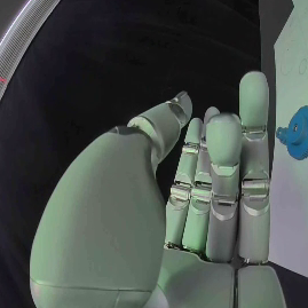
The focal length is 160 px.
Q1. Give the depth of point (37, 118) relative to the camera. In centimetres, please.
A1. About 70.9 cm.

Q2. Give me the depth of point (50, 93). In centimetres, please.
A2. About 72.9 cm.

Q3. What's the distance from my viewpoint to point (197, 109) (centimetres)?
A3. About 63.6 cm.

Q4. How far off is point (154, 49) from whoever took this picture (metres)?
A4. About 0.711 m.

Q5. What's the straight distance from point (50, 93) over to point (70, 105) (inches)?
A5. About 6.8 in.

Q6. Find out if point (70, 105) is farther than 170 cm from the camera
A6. Nope.

